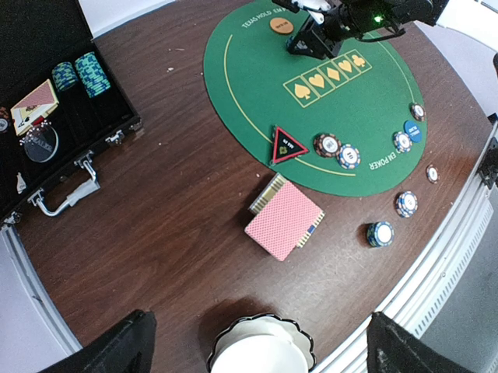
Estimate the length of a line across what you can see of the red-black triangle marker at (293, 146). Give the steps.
Real size: about 5.0 cm
Edge pixels: (274, 145), (306, 148)
Size in pixels = sqrt((306 - 274)^2 + (148 - 145)^2) = 32 px
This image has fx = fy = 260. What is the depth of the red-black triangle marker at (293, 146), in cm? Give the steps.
Depth = focal length * real size / size in pixels = 260 * 5.0 / 32 = 40.6 cm
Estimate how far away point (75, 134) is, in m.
0.326
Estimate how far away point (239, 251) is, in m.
0.353
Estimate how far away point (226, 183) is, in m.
0.370
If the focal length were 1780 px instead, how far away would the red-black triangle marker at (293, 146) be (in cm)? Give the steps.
Depth = focal length * real size / size in pixels = 1780 * 5.0 / 32 = 278.1 cm
